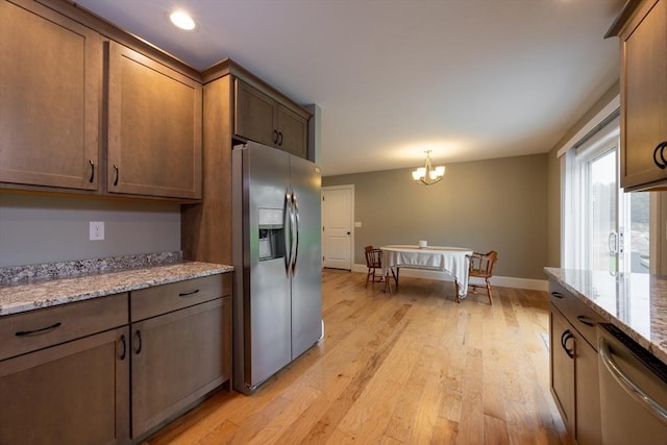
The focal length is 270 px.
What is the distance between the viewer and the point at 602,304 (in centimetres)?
99

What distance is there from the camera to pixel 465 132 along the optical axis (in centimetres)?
357

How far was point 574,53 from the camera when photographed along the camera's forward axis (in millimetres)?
1896

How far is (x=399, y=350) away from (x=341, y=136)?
275cm

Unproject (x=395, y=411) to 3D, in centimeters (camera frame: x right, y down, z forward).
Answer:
(40, 120, 171)

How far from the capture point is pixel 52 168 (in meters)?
1.35

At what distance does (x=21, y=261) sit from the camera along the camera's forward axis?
4.81ft

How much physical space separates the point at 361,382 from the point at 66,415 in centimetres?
165

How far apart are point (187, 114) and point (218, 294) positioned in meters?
1.31

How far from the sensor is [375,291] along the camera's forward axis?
4.61 metres

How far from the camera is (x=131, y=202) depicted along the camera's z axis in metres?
1.92

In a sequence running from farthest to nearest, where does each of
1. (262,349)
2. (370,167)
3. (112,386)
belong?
(370,167), (262,349), (112,386)

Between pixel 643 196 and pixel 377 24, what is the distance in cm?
245

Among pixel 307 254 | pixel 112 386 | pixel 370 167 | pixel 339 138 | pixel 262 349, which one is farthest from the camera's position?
pixel 370 167

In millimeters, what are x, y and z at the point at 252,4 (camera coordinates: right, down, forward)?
(-441, -1189, 1464)

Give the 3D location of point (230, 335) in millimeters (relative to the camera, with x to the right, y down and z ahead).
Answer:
(-716, 785, 1869)

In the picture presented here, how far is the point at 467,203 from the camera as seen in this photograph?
17.2 ft

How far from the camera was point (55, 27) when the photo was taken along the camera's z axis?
136 cm

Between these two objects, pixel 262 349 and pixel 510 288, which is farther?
pixel 510 288

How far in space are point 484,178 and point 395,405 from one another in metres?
4.63

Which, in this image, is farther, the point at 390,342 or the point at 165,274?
the point at 390,342

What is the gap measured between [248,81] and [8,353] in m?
1.96

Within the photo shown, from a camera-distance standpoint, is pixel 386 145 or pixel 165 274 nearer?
pixel 165 274
